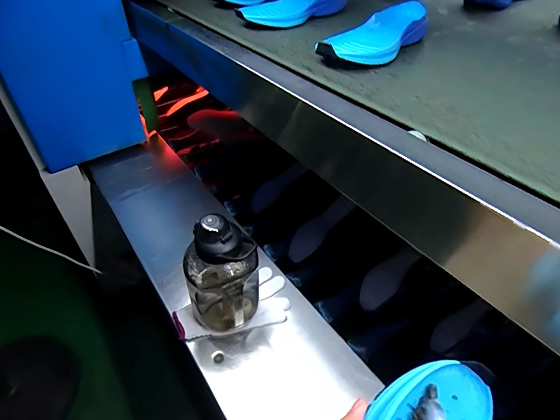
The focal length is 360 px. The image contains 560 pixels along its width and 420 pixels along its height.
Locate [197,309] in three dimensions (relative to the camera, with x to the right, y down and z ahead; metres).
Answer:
(-0.164, 0.190, 0.696)

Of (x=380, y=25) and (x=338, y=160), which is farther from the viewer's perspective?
(x=338, y=160)

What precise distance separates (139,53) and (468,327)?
101.2 centimetres

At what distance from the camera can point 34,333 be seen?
1.29 meters

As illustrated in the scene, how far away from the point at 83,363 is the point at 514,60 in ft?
5.19

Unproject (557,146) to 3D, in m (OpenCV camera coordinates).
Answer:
(0.278, -0.066, 0.389)

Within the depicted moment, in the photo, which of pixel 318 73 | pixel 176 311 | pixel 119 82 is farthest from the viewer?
pixel 119 82

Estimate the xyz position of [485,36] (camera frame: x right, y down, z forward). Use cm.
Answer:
(34.9, -30.1, 64.3)

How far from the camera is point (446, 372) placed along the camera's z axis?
321mm

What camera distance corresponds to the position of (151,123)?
116.5cm

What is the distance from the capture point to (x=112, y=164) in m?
1.04

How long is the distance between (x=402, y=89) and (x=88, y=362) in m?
1.46

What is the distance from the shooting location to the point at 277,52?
59.6cm

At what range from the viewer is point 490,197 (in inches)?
12.40

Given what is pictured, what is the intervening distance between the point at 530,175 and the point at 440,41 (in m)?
0.38

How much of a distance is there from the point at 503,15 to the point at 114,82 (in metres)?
0.84

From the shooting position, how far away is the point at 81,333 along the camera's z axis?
1341 millimetres

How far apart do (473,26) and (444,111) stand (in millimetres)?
364

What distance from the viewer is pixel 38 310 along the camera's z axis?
4.142ft

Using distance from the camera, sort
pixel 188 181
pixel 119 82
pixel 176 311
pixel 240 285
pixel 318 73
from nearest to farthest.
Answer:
pixel 318 73 < pixel 240 285 < pixel 176 311 < pixel 119 82 < pixel 188 181

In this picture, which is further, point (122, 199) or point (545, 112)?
point (122, 199)

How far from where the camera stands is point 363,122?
409 millimetres

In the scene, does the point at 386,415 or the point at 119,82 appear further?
the point at 119,82
